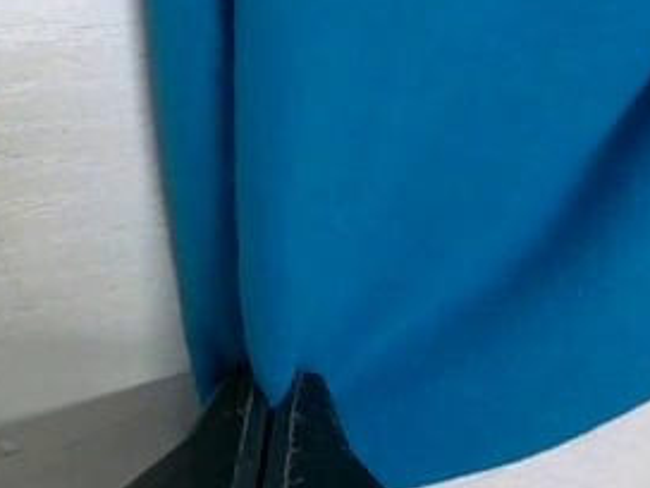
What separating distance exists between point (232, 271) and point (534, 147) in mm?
62

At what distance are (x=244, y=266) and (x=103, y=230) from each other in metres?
0.02

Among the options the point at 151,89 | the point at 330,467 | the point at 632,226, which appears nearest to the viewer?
the point at 330,467

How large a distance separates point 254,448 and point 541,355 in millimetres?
97

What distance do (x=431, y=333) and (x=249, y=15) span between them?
6.9cm

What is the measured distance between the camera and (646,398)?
0.22m

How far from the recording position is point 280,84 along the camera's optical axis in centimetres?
13.4

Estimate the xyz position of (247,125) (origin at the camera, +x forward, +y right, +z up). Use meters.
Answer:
(0.133, -0.011, 0.017)

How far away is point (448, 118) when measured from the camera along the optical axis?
15.6 cm

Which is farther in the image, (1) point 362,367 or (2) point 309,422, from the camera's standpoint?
(1) point 362,367

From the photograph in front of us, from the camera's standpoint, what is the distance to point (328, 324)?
15.3 cm

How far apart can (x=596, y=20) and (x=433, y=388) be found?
7.3cm

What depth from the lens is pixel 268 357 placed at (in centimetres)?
14.5

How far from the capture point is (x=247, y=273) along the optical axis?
140 mm

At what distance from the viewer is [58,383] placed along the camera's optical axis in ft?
0.43

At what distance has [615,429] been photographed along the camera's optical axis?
22.3 cm

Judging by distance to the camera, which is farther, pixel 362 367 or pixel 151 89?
pixel 362 367

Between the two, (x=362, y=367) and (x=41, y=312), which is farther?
(x=362, y=367)

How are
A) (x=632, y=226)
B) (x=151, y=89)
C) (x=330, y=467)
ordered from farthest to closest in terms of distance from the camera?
(x=632, y=226)
(x=151, y=89)
(x=330, y=467)

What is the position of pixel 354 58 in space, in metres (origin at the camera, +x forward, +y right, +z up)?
(0.140, 0.004, 0.027)

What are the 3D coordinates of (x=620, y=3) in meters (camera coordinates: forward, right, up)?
(0.171, 0.053, 0.043)

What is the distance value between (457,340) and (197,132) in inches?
2.71

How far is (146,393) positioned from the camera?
0.14 metres
